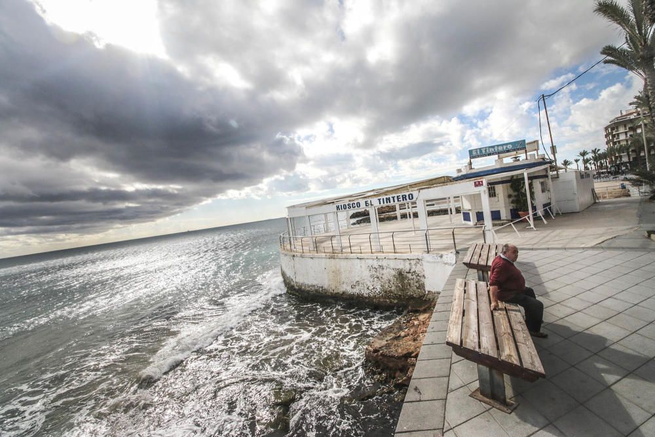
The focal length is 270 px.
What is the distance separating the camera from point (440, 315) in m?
4.86

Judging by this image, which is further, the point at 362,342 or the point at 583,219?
the point at 583,219

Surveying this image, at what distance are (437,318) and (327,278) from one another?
26.1 ft

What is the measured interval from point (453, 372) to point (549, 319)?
6.85ft

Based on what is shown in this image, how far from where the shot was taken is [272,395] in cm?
677

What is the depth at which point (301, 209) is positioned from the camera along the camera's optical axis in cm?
1677

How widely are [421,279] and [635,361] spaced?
6.80 metres

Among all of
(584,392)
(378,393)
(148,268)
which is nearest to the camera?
(584,392)

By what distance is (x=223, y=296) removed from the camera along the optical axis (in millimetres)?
18203

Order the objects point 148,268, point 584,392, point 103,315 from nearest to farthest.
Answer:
1. point 584,392
2. point 103,315
3. point 148,268

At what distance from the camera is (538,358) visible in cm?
242

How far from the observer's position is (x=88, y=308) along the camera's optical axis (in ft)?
71.0

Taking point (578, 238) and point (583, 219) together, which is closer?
point (578, 238)

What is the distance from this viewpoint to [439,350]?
12.7 feet

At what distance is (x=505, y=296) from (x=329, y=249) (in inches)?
398

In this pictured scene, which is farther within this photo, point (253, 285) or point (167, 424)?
point (253, 285)

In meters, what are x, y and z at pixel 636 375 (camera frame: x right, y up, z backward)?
(3.31, -1.68, -2.86)

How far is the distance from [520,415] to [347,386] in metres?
4.74

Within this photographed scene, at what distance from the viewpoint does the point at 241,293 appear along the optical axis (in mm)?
18125

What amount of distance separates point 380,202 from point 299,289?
20.1 feet

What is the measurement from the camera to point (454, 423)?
2.63 metres

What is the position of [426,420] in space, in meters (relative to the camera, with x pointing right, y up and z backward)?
(1.01, -2.08, -2.75)

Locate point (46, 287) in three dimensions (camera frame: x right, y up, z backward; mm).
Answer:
(-40682, -9969, -38688)
